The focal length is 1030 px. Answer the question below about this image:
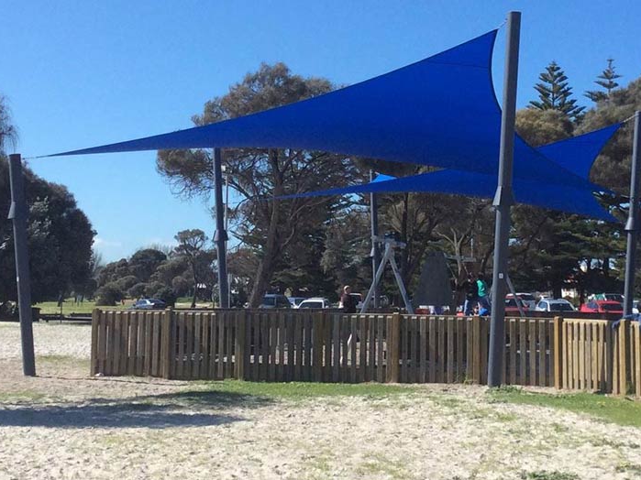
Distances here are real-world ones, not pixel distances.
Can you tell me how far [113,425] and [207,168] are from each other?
944 inches

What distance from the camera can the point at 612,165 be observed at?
119ft

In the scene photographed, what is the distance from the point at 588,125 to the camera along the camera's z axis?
38.6 meters

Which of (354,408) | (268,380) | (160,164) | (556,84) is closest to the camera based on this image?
(354,408)

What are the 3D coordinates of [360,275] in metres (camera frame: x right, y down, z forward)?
(2.20, 1.92, 56.30)

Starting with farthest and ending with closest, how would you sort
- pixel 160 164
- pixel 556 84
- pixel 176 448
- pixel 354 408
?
pixel 556 84, pixel 160 164, pixel 354 408, pixel 176 448

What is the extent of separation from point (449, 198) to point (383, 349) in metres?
21.4

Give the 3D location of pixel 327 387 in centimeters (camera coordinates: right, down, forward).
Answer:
(9, 187, 1312)

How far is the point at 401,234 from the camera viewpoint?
3695 centimetres

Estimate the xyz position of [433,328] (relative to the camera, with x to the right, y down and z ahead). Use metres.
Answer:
(1.48, 1.16, 13.52)

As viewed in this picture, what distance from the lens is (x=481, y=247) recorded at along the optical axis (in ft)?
137

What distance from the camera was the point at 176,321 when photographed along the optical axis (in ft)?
47.6

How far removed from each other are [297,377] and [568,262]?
123 ft

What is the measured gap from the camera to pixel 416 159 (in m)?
16.3

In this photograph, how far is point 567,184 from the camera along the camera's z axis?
16727mm

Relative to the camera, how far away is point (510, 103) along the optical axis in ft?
40.4

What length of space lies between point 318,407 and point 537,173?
23.2ft

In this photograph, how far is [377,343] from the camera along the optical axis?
45.4 feet

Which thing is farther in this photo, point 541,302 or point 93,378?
point 541,302

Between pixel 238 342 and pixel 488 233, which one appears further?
pixel 488 233

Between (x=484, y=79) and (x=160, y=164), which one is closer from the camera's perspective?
(x=484, y=79)

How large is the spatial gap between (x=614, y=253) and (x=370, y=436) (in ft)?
137

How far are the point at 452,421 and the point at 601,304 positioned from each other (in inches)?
1268
